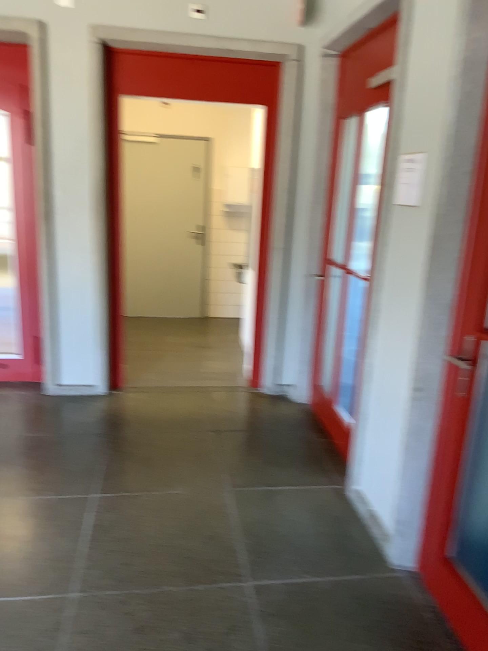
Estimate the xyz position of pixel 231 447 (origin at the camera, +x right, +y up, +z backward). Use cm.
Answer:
(-7, -78, -327)

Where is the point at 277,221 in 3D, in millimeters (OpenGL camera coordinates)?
(248, 708, -3934)

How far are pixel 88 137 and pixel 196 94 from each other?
0.77 m

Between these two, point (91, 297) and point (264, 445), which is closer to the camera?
point (264, 445)

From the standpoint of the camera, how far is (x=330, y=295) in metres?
3.56

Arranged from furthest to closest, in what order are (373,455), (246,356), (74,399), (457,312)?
(246,356) > (74,399) > (373,455) > (457,312)

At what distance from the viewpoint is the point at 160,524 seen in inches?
98.4

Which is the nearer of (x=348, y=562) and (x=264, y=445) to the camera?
(x=348, y=562)

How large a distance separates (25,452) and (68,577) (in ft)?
3.68

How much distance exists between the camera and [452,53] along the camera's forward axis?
1903 millimetres

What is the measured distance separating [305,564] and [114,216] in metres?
2.62

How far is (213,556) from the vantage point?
230cm

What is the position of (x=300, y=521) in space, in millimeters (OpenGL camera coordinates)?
(271, -965, -2566)

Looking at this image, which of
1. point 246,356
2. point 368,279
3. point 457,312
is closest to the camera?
point 457,312

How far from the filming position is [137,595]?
207 centimetres

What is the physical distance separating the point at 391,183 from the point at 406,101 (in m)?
0.34

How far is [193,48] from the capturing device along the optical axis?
3533mm

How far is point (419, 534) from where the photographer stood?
7.25 feet

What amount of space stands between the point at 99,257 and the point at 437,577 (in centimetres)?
286

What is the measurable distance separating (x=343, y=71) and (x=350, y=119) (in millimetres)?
387

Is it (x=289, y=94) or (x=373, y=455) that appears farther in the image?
(x=289, y=94)

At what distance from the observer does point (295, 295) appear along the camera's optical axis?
3967 millimetres

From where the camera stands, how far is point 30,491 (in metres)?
2.71
